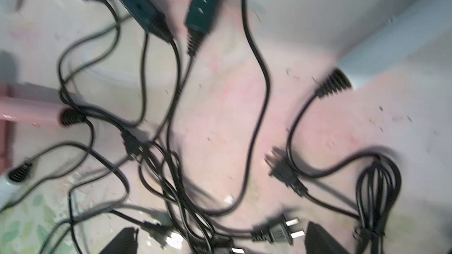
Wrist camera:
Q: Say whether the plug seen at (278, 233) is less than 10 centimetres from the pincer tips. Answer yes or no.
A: No.
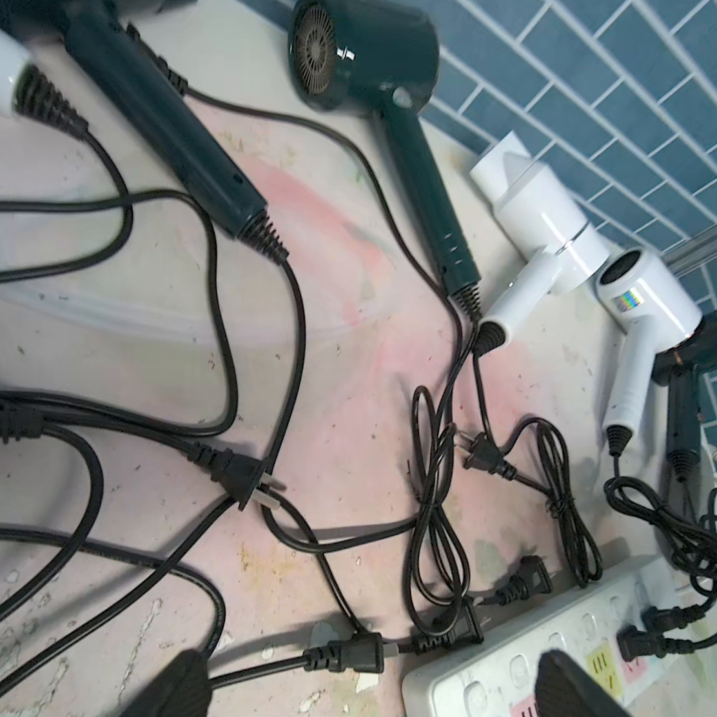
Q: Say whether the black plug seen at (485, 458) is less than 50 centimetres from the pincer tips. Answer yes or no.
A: Yes.
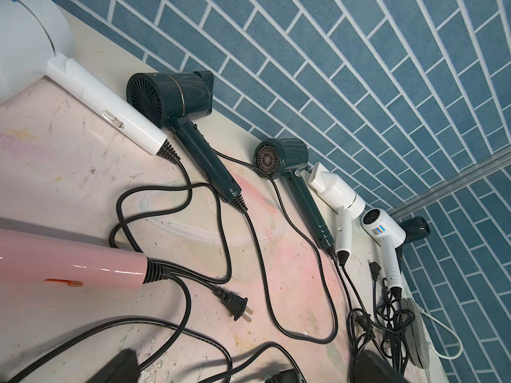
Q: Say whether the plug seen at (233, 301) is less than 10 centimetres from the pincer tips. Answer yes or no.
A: No.
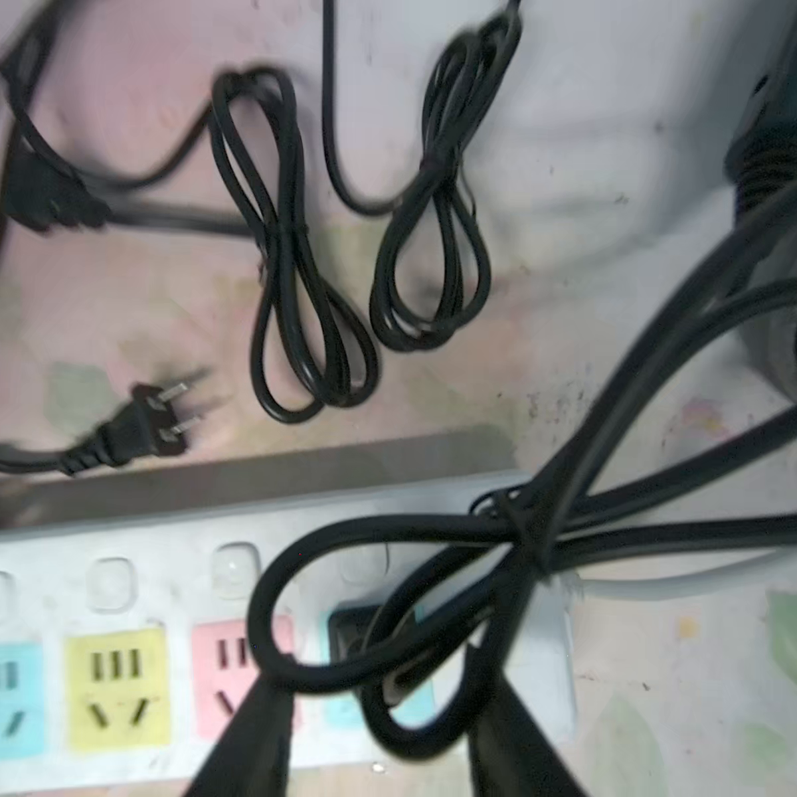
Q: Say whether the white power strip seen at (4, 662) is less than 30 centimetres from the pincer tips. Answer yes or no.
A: Yes.
